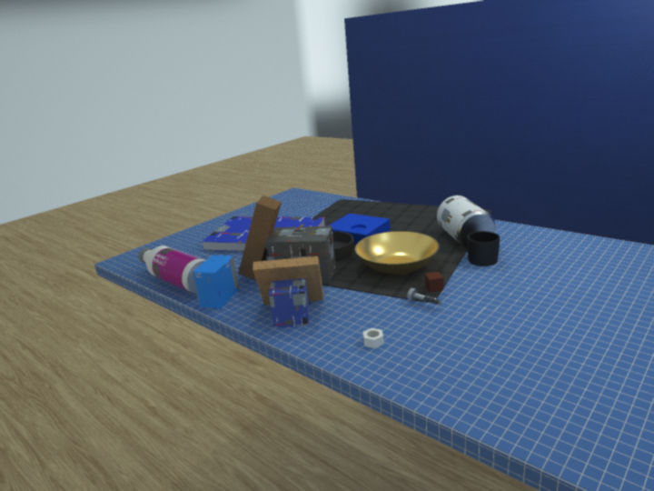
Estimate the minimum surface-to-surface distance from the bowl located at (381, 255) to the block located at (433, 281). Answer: Around 2 centimetres
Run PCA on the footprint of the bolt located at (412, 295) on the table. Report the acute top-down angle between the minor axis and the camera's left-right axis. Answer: Around 46°
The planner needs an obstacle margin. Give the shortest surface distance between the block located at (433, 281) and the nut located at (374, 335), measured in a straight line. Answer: Around 14 centimetres
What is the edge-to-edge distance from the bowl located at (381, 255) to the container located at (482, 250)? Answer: Around 5 centimetres
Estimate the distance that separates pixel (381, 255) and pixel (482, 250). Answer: Around 18 centimetres
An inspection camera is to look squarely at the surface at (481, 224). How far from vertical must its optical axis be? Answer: Around 90°
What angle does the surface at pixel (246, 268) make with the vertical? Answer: Around 0°
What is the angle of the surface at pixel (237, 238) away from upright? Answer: Around 88°
